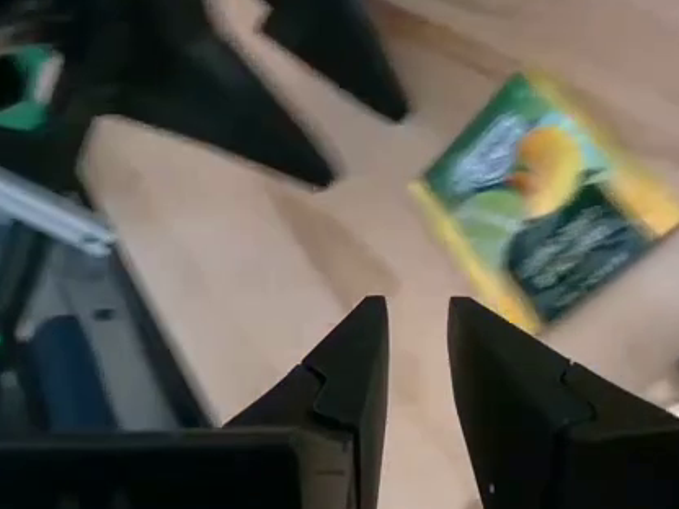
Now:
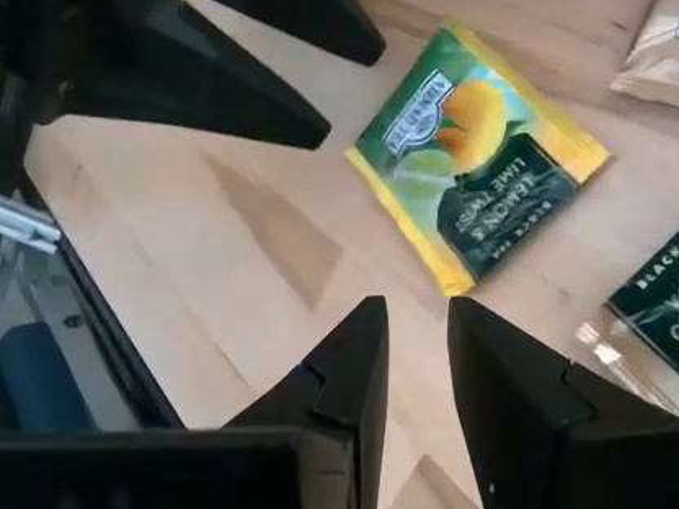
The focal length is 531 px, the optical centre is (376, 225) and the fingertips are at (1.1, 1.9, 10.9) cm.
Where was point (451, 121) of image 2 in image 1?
[523, 164]
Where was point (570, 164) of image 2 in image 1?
[647, 218]
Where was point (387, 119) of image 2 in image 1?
[458, 156]
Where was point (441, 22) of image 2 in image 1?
[516, 65]
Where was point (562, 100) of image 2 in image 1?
[640, 154]
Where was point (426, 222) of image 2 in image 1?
[491, 263]
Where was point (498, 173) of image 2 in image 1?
[569, 221]
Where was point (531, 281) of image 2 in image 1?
[603, 331]
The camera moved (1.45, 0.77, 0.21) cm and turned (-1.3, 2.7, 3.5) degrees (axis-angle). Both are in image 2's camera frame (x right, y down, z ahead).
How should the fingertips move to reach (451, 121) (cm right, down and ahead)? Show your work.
Match in image 1: (523, 164)
Lens distortion: small
With the camera's turn undone = (523, 164) rotated by (1.3, -2.7, -3.5) degrees = (492, 145)
Parallax in x = 492 − 451 = 41 px
Pixels from centre = 492 − 376 = 116 px
Depth = (focal length × move right − pixels from centre × move ahead) ÷ parallax = (531 × 1.45 − 116 × 0.21) ÷ 41 = (769.95 − 24.36) ÷ 41 = 745.59 ÷ 41 = 18.2 cm
Right of the camera = (x − centre x) × depth ÷ focal length = (451 − 376) × 18.2 ÷ 531 = 2.6 cm
Down from the camera = (y − centre y) × depth ÷ focal length = (121 − 225) × 18.2 ÷ 531 = -3.6 cm
Offset = (right, down, depth) − fingertips = (2.6, -3.6, 18.2) − (1.1, 1.9, 10.9) = (1.5, -5.5, 7.3) cm
Between the fingers? no
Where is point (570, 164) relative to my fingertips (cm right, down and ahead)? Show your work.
Match in image 1: (647, 218)
Lens distortion: small
With the camera's turn undone = (647, 218) rotated by (1.3, -2.7, -3.5) degrees = (615, 191)
Parallax in x = 615 − 570 = 45 px
Pixels from centre = 615 − 376 = 239 px
Depth = (focal length × move right − pixels from centre × move ahead) ÷ parallax = (531 × 1.45 − 239 × 0.21) ÷ 45 = (769.95 − 50.19) ÷ 45 = 719.76 ÷ 45 = 16.0 cm
Right of the camera = (x − centre x) × depth ÷ focal length = (570 − 376) × 16.0 ÷ 531 = 5.8 cm
Down from the camera = (y − centre y) × depth ÷ focal length = (164 − 225) × 16.0 ÷ 531 = -1.8 cm
Offset = (right, down, depth) − fingertips = (5.8, -1.8, 16.0) − (1.1, 1.9, 10.9) = (4.7, -3.7, 5.1) cm
Between the fingers? no
